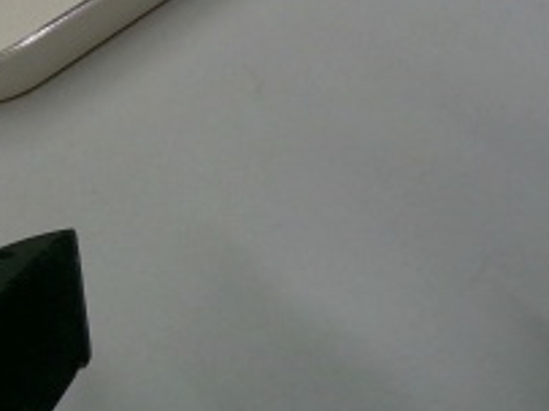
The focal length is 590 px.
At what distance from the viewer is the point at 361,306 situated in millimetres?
122

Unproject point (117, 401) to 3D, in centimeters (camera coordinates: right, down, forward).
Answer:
(-3.0, 3.8, 11.7)

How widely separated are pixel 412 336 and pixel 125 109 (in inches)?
3.85

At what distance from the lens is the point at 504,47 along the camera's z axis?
0.159 meters

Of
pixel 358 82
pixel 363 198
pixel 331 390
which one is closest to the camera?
pixel 331 390

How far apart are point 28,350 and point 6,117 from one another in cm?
11.2

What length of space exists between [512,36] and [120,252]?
4.73 inches

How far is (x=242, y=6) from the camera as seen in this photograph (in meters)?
0.182

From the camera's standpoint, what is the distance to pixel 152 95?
0.165m

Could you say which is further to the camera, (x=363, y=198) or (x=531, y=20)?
(x=531, y=20)

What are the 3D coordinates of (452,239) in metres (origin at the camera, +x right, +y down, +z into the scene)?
(0.040, 0.007, 0.128)

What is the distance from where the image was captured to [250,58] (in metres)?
0.169

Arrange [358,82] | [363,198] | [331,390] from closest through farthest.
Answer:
[331,390]
[363,198]
[358,82]

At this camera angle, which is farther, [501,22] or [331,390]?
[501,22]

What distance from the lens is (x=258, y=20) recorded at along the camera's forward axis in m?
0.177

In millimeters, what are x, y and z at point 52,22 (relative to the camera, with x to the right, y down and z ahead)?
(-57, -48, 157)

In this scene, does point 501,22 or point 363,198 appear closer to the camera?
point 363,198

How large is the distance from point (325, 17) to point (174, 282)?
0.305 ft

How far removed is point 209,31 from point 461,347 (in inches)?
4.59

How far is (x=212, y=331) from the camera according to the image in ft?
0.404

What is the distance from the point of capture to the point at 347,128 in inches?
5.89

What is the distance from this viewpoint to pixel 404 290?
0.122 m
